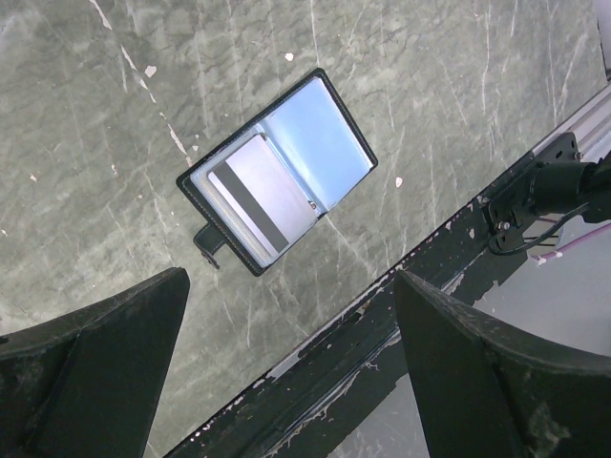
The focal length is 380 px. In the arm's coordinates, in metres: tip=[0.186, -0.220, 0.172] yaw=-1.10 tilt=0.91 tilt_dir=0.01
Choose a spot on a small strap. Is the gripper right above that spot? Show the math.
Small strap: pixel (208, 239)
Going straight down, the gripper lands at: (206, 240)
Error right in the picture ≈ 0.001 m
Error up in the picture ≈ 0.000 m
Picture right, in the arm's axes = (cos(yaw), sin(yaw)) = (cos(-1.10), sin(-1.10)) = (0.454, -0.891)
Picture up, in the arm's axes = (-sin(yaw), cos(yaw)) = (0.891, 0.454)
Move = error right × picture right + error up × picture up = 0.001 × (0.454, -0.891) + 0.000 × (0.891, 0.454) = (0.000, -0.001) m
New position = tip + move = (0.186, -0.220) + (0.000, -0.001) = (0.186, -0.221) m
Length of the move = √(0.000² + (-0.001)²) = 0.001 m
Lined up (within 0.02 m)? 0.001 < 0.02, so yes
